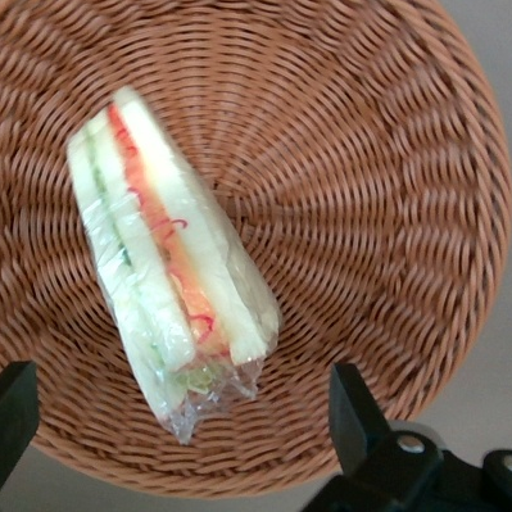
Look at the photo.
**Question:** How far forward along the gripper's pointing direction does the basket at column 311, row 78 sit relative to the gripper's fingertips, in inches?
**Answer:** 4.7

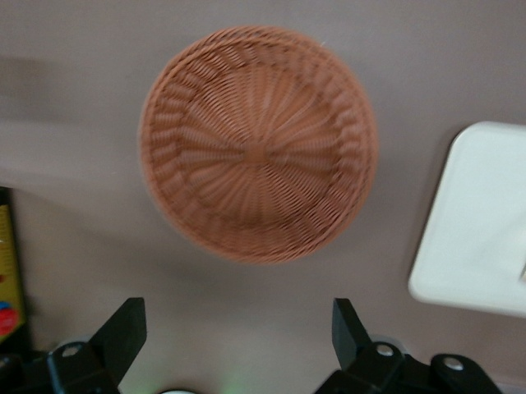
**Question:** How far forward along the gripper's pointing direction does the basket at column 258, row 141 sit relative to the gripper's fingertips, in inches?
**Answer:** 11.0

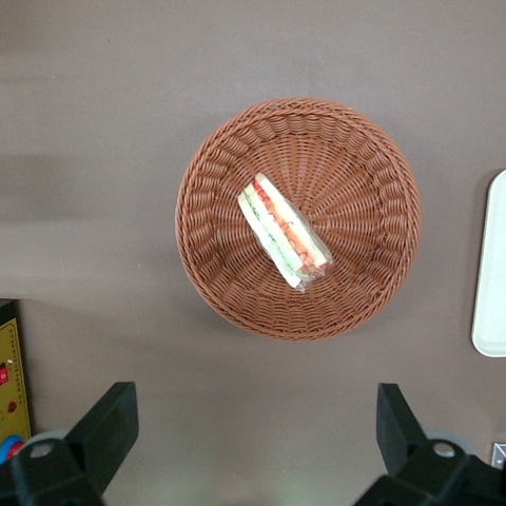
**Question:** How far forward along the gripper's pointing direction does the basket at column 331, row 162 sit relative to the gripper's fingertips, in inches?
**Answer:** 14.6

